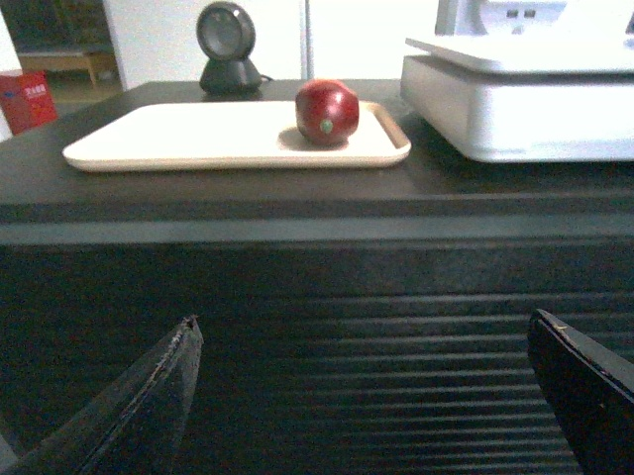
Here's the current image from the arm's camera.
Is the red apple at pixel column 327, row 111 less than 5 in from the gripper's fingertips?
nope
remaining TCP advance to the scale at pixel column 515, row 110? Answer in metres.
0.215
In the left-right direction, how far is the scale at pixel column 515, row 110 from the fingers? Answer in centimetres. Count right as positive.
+12.6
